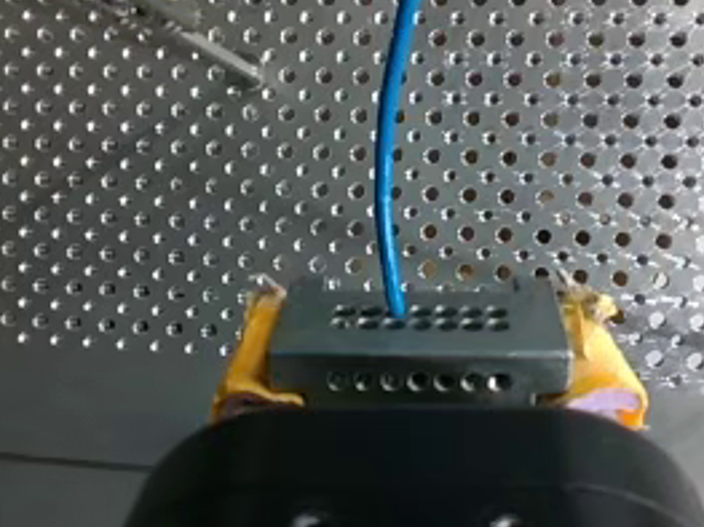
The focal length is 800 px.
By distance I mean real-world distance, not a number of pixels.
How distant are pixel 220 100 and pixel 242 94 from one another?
13 millimetres

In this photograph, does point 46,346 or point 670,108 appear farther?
point 46,346

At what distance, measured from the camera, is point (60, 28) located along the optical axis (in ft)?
1.613

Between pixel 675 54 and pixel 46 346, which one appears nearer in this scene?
pixel 675 54

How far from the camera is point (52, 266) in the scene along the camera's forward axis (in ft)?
1.657

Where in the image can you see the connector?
(416, 341)

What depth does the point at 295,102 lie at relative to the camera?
18.21 inches

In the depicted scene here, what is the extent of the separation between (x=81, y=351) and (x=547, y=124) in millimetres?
306

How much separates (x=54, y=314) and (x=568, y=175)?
0.316 m

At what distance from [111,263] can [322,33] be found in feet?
0.605

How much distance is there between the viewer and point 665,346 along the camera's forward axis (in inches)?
16.40

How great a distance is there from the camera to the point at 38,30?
1.618 feet

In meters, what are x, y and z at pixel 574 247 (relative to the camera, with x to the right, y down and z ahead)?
(0.120, -0.009, 0.427)

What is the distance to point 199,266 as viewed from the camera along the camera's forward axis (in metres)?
0.482

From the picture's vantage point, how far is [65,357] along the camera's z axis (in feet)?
1.658

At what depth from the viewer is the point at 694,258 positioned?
41.2 cm

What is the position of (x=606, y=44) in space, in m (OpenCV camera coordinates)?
(0.133, -0.115, 0.417)
